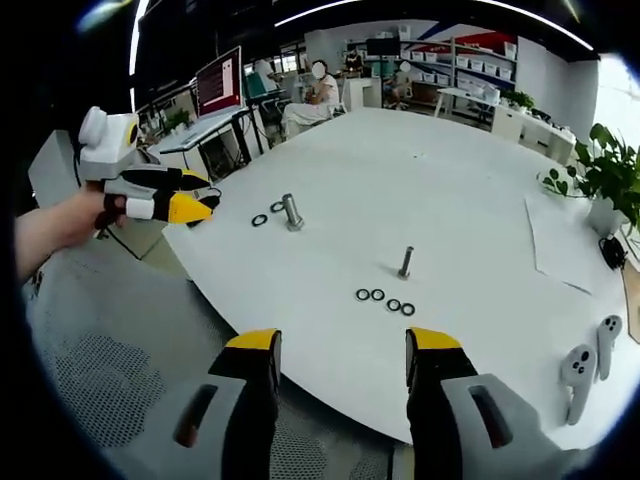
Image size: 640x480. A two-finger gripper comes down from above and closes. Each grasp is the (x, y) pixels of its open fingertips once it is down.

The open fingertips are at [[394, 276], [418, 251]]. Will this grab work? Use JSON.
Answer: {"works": true}

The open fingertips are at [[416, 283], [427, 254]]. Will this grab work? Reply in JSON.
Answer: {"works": false, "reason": "misses"}

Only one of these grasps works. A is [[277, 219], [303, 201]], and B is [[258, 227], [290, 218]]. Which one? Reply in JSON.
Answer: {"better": "A", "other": "misses"}

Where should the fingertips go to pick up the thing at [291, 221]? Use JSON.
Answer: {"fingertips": [[275, 214], [307, 206]]}

